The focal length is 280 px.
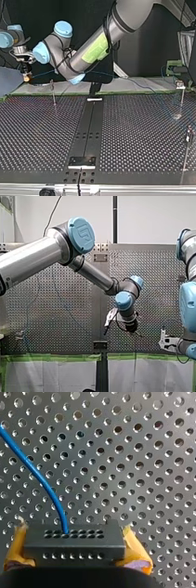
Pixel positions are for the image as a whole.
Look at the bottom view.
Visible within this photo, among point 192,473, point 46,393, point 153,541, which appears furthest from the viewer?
point 153,541

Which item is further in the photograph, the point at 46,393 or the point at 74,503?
the point at 74,503

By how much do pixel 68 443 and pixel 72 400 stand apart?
0.144 feet

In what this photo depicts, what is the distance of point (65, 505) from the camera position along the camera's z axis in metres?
0.330

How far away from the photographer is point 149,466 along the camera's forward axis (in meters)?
0.311

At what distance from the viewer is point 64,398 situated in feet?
0.942

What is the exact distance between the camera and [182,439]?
0.996 ft

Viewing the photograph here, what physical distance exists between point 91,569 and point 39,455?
24.4 cm

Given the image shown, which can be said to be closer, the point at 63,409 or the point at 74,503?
the point at 63,409

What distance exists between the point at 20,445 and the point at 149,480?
5.84 inches

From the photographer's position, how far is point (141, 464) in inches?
12.41

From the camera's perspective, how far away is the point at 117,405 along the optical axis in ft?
0.948

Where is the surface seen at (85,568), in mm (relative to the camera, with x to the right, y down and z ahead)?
(-4, 23, 81)

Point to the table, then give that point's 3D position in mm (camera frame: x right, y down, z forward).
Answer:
(171, 471), at (79, -20, 315)

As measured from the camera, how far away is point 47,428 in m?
0.298

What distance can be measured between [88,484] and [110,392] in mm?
100

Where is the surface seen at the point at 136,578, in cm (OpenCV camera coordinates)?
(1.1, 2.5, 8.1)

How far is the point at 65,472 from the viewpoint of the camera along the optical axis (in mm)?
319
